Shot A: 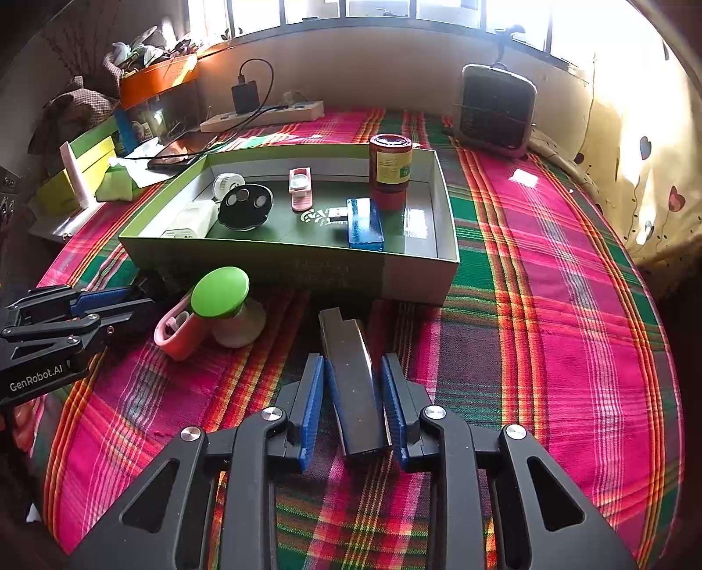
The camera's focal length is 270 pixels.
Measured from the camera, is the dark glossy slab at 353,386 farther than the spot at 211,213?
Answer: No
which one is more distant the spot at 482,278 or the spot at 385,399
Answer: The spot at 482,278 is further.
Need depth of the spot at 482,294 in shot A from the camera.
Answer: 15.5 cm, roughly.
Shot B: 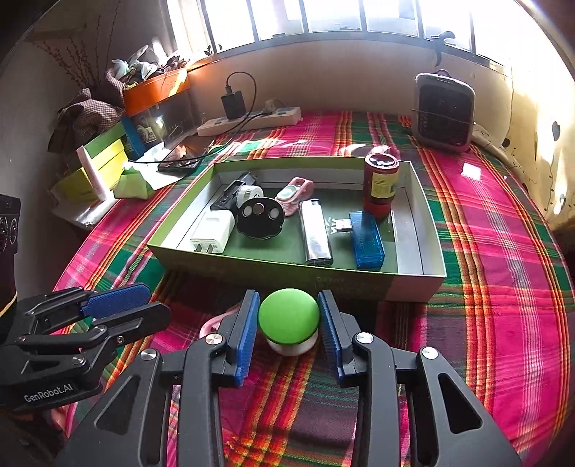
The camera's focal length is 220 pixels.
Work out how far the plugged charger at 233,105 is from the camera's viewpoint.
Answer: Somewhere near 44.5 cm.
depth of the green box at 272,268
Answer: I'd say 14.4 cm.
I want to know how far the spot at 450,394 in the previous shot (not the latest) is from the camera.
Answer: I'd estimate 11.8 cm.
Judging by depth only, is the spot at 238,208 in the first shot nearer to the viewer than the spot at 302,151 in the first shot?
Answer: Yes
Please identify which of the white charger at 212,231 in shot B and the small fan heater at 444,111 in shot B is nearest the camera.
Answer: The white charger is the nearer one.
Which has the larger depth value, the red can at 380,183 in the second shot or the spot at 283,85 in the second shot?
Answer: The spot at 283,85 in the second shot is the farther one.
